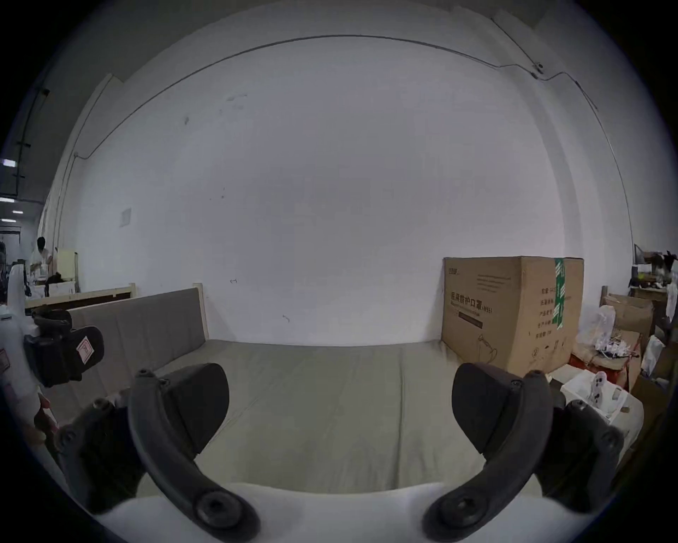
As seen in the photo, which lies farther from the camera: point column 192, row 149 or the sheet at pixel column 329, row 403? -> Point column 192, row 149
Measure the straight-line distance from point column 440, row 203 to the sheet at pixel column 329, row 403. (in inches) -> 45.9 in
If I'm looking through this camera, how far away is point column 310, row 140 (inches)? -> 41.9 in
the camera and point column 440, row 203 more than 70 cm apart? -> Yes
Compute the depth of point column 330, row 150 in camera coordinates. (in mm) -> 1064 mm
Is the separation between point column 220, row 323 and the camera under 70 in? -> Yes
